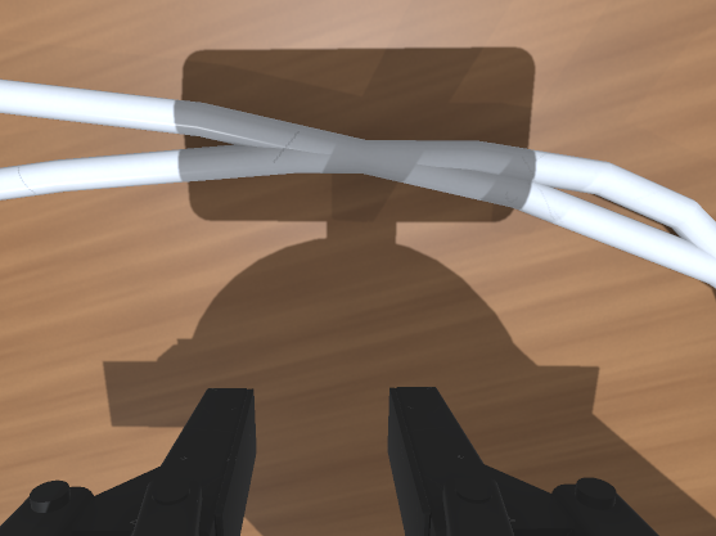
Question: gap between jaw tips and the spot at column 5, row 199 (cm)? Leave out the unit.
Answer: 8.5

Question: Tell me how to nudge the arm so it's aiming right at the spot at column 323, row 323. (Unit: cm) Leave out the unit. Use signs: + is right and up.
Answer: +0.0, +1.0

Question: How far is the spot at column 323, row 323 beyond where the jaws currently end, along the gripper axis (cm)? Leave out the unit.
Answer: 2.8

